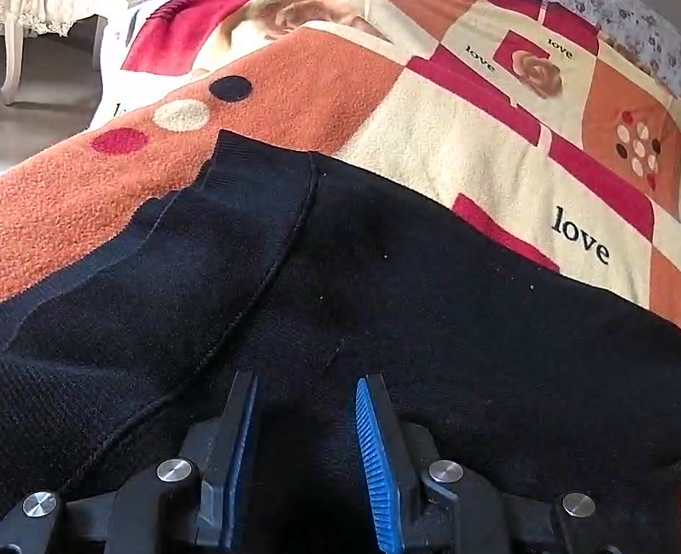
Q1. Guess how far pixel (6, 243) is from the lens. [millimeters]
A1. 138 mm.

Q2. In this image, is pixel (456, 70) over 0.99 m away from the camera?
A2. No.

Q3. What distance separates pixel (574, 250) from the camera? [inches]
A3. 11.3 in.

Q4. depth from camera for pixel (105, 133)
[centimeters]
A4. 21.3 cm.

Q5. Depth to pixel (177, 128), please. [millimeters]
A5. 238 mm.

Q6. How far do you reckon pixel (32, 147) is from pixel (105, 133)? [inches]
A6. 42.5 in.

